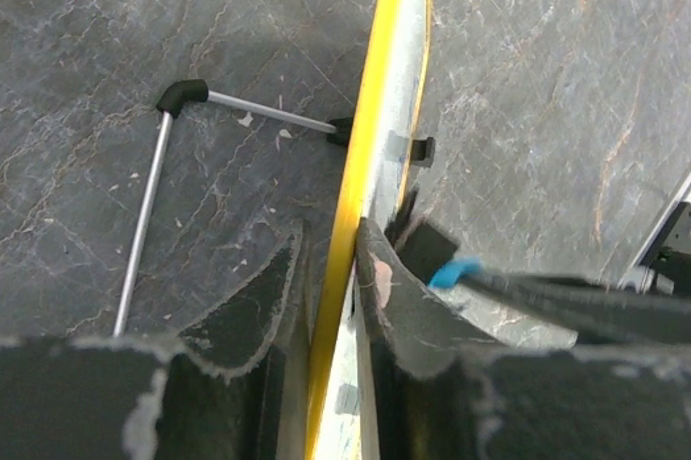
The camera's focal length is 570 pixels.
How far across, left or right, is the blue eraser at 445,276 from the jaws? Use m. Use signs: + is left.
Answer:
-0.036
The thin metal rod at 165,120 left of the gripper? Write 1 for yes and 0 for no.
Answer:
1
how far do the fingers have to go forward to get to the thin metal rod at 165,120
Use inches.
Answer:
4.2
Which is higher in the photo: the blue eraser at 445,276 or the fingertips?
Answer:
the fingertips
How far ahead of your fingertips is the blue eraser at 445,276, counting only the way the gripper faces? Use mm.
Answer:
6
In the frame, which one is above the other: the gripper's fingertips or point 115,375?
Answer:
the gripper's fingertips
